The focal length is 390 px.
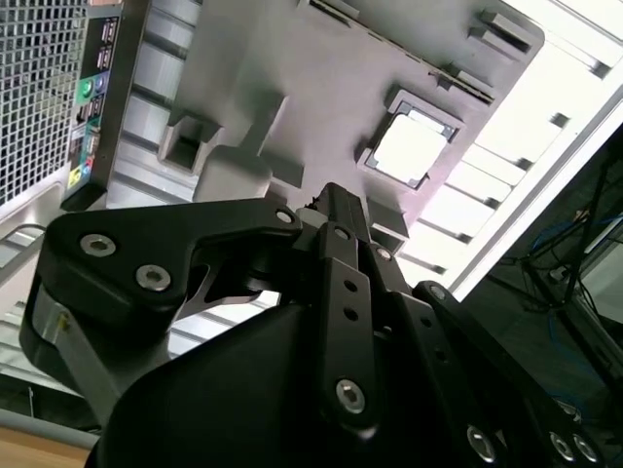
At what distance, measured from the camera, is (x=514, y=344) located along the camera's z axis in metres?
1.564

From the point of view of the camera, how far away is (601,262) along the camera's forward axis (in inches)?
46.58

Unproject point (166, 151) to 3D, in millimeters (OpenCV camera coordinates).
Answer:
(-101, -56, 270)

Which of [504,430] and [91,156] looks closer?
[504,430]

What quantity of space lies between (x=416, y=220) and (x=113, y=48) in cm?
26.7

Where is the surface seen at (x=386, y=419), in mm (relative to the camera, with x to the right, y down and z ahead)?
(15, 36, 73)

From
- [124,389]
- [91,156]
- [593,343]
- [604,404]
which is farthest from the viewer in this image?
[604,404]

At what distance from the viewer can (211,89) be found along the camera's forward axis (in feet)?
0.928

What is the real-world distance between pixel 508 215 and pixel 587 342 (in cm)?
81.4

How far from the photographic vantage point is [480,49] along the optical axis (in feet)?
0.856

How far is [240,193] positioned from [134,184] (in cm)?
20.4

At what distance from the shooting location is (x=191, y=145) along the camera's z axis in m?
0.293

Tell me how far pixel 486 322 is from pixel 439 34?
1.468m

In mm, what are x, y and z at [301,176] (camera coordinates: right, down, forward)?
(-7, -41, 296)

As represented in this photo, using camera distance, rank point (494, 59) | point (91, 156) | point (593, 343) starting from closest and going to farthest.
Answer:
point (494, 59)
point (91, 156)
point (593, 343)

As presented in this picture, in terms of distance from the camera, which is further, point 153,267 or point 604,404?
point 604,404

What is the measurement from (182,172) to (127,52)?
0.088 metres

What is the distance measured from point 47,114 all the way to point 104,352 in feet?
0.675

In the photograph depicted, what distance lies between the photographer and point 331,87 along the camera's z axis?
0.914 ft

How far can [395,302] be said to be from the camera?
0.335 ft

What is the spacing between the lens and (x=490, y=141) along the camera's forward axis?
0.987 ft

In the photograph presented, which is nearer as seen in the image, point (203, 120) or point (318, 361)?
point (318, 361)

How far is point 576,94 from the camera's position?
0.280 meters
